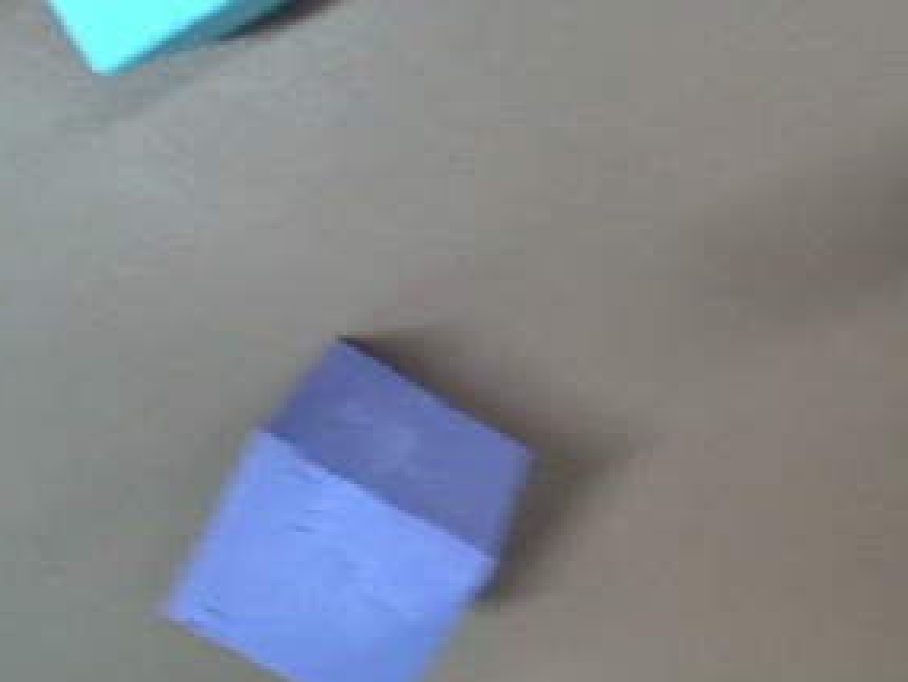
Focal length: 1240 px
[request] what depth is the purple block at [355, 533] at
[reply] About 29.1 cm
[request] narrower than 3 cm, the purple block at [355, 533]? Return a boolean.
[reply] False
